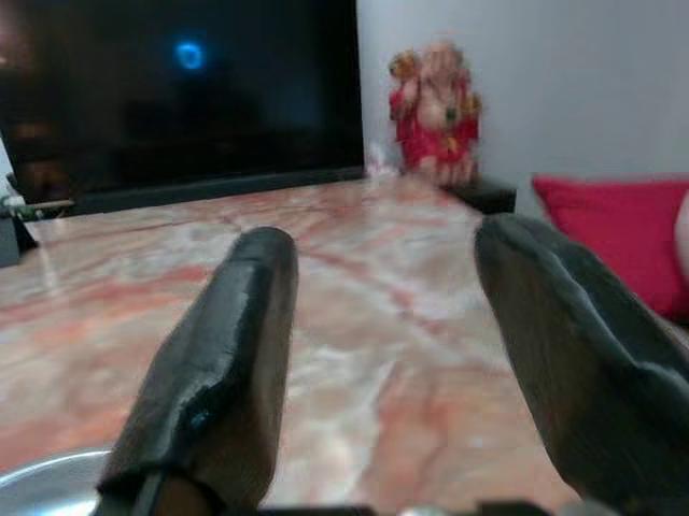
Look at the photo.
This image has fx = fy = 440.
Query: Can you tell if the surface at (296,386) is closer to the camera than the surface at (608,273)? (Y/N)
Result: N
Query: What's the camera's distance to the surface at (453,203), in m? Number only.
Result: 0.693
Query: how much deeper in the frame is the surface at (425,332) than the surface at (76,404)
[m] Number only.
Result: 0.057
